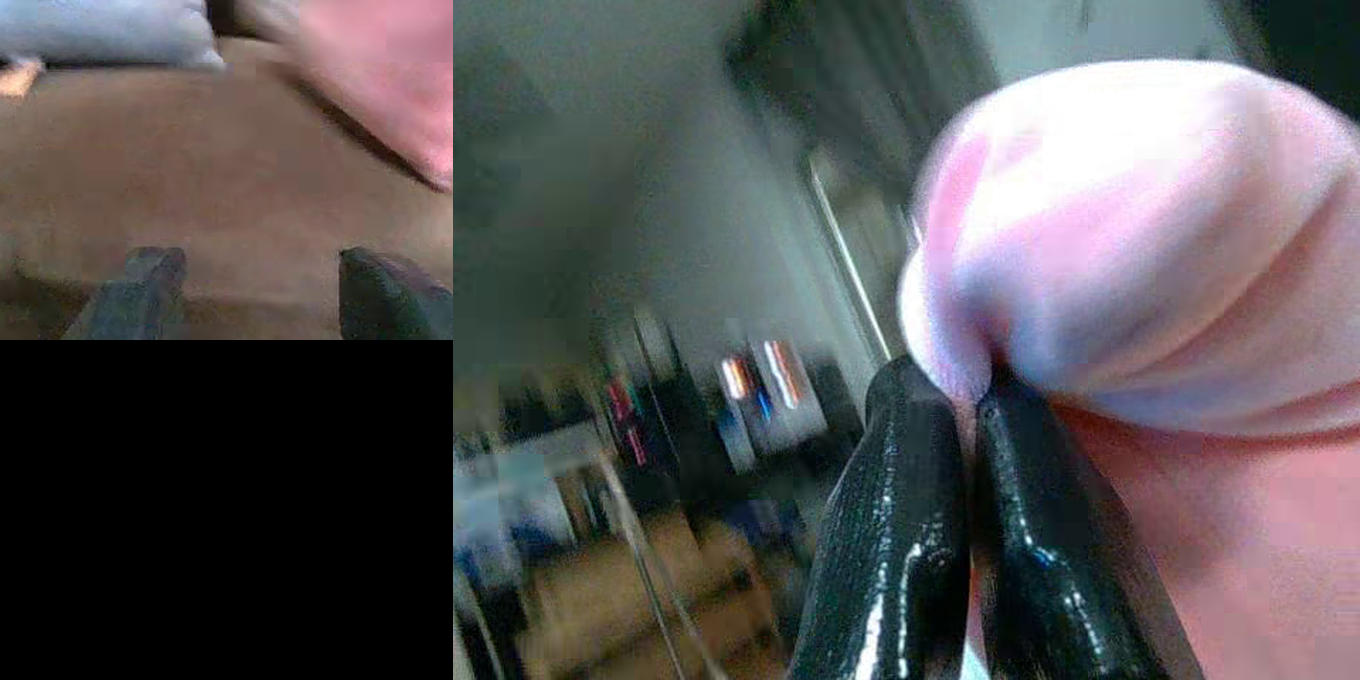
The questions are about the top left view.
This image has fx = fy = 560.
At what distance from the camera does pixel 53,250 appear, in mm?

Approx. 376 mm.

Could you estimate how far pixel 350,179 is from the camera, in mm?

Approx. 430 mm.

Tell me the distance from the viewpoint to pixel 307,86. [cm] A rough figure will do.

Approx. 55 cm.

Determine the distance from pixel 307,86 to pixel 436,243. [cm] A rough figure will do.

Approx. 21 cm.

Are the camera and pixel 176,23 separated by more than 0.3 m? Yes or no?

Yes.

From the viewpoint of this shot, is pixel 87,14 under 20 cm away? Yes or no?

No.

